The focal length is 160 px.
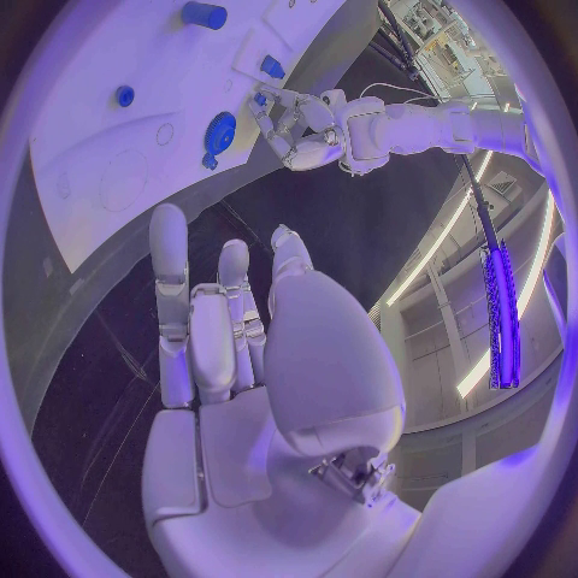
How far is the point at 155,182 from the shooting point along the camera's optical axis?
0.164 meters

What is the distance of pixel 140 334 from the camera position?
554 millimetres

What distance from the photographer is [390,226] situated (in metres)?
0.837

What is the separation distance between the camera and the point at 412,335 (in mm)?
2165

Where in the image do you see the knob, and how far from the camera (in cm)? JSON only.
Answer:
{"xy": [220, 131], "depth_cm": 19.4}

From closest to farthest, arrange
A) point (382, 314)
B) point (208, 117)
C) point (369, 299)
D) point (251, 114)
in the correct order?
point (208, 117) < point (251, 114) < point (369, 299) < point (382, 314)

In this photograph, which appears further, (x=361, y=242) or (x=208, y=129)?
(x=361, y=242)

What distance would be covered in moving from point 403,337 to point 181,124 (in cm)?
299.7

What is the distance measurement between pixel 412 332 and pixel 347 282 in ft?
7.231

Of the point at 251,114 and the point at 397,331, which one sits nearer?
the point at 251,114

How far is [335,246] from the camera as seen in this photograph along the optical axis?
3.198ft

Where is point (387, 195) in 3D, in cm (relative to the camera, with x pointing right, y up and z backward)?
(59.0, 42.2, -76.1)

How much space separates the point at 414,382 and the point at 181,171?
302.7 centimetres

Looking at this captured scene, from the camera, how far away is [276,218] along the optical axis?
97.3 centimetres

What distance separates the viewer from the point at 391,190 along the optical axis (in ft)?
2.440

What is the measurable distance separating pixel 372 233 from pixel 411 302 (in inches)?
92.13

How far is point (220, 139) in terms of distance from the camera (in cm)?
20.4

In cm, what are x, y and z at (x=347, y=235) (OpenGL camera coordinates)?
(39.0, 25.7, -92.9)
